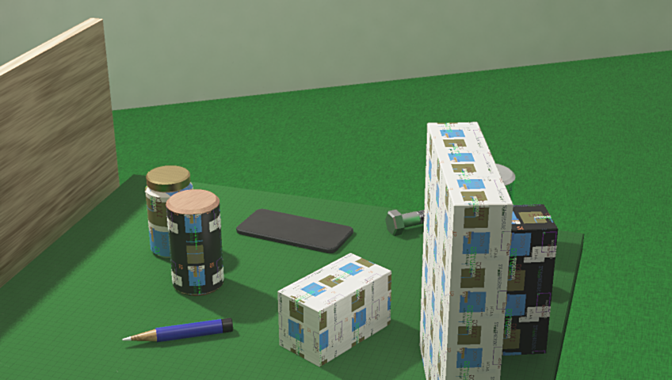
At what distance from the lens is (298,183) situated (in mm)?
3154

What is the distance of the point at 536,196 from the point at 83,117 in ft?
5.839

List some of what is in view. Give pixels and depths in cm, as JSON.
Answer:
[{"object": "box", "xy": [334, 309], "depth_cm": 118.1}, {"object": "marker", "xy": [185, 331], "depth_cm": 123.8}]

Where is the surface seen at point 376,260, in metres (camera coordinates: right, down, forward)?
(0.054, 0.095, 1.416)

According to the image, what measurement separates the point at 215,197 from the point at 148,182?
0.121m

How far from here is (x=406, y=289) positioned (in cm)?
134.8

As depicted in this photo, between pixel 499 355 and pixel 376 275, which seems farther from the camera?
pixel 376 275

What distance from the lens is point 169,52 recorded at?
3.690m

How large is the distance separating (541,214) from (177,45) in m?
2.685

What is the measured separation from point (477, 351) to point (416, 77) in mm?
3073

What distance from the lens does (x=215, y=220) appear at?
51.31 inches

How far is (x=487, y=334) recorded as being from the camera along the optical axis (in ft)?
3.256

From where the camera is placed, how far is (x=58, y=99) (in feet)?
4.910

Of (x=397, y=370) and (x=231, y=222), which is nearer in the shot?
(x=397, y=370)

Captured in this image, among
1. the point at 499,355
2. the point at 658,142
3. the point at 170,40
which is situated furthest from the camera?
the point at 170,40

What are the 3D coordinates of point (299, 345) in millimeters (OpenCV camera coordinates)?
(-42, 178, 1206)

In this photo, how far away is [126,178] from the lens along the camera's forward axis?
3.190m

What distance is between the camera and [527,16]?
13.288ft
